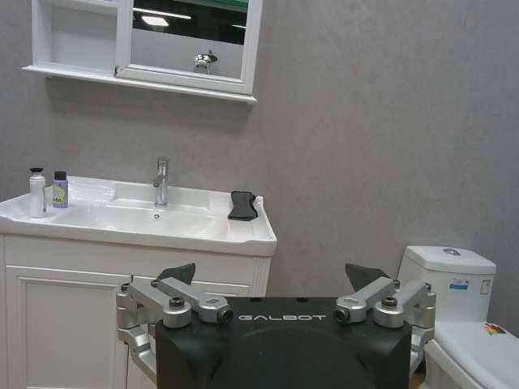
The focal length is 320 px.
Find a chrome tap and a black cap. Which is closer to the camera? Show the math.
Chrome tap: at (160, 180), depth ≈ 114.8 cm
Black cap: at (60, 174), depth ≈ 100.6 cm
Compare the depths: 100.6 < 114.8
Closer: black cap
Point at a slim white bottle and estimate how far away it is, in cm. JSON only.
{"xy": [36, 181], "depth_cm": 89.1}
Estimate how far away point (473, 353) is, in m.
1.08
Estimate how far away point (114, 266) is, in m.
0.85
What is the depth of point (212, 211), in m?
1.23
